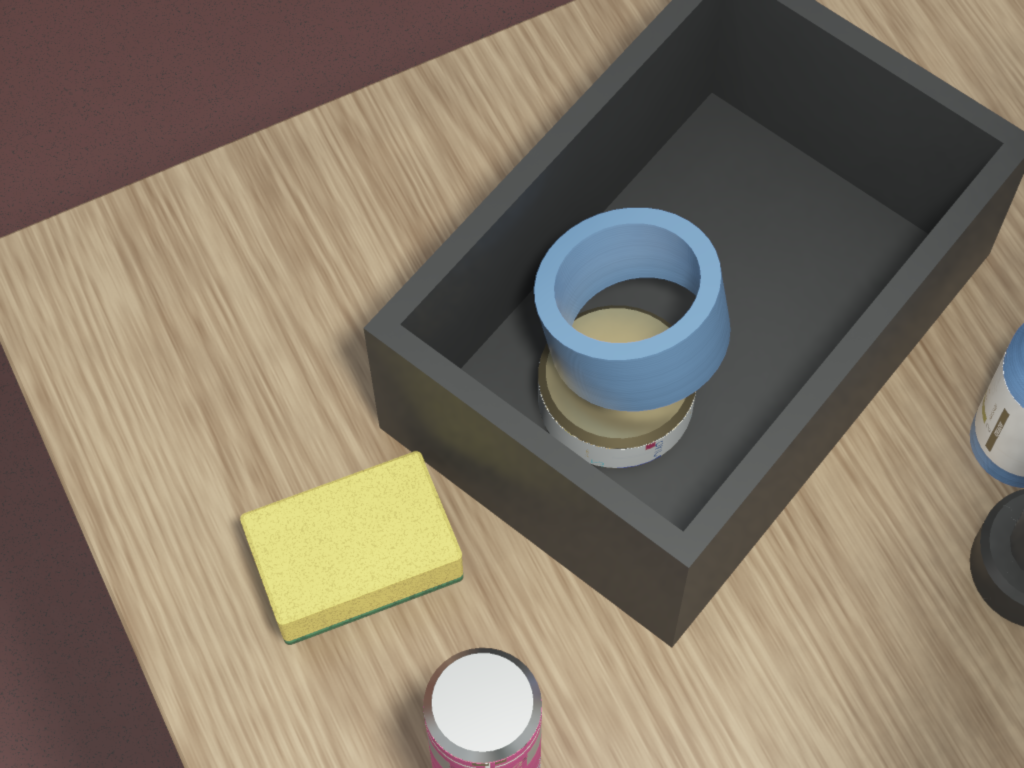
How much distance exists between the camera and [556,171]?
41.08 inches

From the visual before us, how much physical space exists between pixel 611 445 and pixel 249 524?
0.19 metres

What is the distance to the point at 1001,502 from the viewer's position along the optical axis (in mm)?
1041

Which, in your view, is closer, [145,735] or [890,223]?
[890,223]

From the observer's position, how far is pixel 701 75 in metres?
1.15

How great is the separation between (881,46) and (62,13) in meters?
1.21

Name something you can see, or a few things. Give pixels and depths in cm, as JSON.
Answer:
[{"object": "can", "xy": [483, 712], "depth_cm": 89.0}]

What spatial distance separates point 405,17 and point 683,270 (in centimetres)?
104.8

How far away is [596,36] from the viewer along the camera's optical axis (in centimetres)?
120.7

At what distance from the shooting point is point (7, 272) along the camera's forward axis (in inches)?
44.87

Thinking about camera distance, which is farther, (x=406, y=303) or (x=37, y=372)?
(x=37, y=372)

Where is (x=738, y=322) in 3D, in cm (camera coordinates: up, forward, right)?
(3.4, 112.0, 12.6)

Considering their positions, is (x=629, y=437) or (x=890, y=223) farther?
(x=890, y=223)

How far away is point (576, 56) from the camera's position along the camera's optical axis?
1.20m

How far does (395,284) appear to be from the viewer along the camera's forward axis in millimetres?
1135

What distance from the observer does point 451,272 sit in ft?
3.30

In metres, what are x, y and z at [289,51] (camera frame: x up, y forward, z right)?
(0.336, 2.028, -0.225)

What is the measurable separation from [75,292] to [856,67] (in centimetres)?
45.1
